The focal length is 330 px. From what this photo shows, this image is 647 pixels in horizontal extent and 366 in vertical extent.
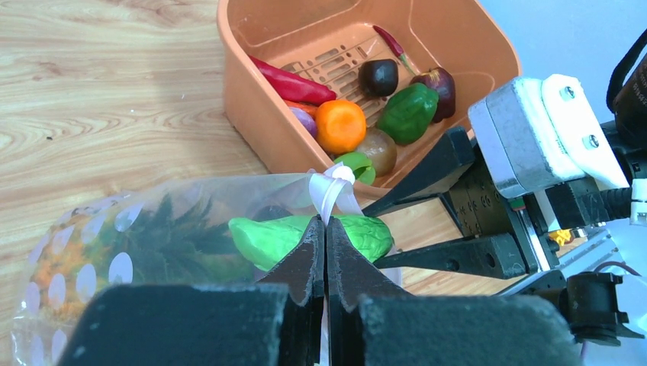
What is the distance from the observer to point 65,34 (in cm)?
40.6

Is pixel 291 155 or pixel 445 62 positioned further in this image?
pixel 445 62

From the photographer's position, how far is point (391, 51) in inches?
23.11

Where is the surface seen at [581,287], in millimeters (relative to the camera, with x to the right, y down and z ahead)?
(346, 139, 448)

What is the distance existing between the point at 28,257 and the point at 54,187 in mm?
74

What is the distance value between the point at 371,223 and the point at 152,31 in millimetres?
424

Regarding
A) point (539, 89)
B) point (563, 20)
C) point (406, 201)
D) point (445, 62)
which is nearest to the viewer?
point (539, 89)

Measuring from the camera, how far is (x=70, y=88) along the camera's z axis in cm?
38.8

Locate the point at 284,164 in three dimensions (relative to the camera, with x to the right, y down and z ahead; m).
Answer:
(-0.051, -0.025, 0.376)

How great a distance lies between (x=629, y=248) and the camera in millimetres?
675

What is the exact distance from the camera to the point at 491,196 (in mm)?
178

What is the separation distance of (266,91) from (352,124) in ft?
0.514

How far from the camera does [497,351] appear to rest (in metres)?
0.031

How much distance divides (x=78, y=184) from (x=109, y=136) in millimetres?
65

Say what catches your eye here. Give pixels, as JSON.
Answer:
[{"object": "bag", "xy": [91, 229]}]

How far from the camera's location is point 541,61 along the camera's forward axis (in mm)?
724

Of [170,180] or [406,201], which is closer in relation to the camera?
[406,201]

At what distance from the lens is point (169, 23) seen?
0.466 metres
